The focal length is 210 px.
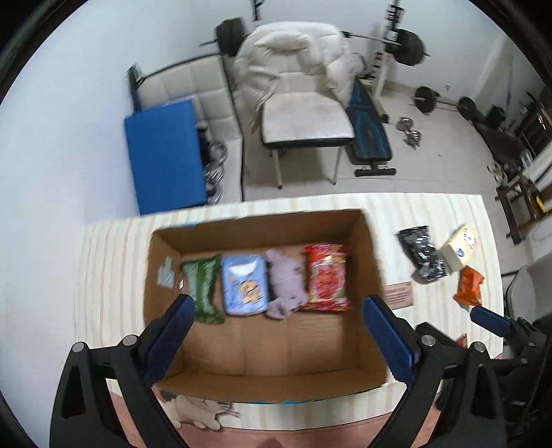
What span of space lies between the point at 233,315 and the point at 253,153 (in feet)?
3.872

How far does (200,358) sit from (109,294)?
0.298 m

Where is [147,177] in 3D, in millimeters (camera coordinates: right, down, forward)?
(-535, -218, 707)

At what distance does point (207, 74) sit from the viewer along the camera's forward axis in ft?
2.012

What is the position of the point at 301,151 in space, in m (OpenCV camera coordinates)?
(0.143, -0.526, 1.302)

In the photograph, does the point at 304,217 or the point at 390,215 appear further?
the point at 390,215

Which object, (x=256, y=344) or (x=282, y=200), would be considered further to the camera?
(x=282, y=200)

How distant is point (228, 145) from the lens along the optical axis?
891 millimetres

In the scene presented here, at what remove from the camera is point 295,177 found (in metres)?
1.239

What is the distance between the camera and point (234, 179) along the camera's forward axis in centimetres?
82.6

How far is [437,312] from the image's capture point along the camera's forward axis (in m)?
0.328

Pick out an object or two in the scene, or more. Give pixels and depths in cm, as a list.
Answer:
- cardboard box (255, 362): 31.5 cm

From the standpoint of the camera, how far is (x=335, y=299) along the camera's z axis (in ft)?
1.066

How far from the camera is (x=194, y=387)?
0.234 m

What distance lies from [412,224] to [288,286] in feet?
1.005

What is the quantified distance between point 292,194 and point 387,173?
25.20 inches

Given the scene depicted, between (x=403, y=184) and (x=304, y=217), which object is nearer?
(x=304, y=217)

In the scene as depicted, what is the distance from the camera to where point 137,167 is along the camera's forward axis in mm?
681
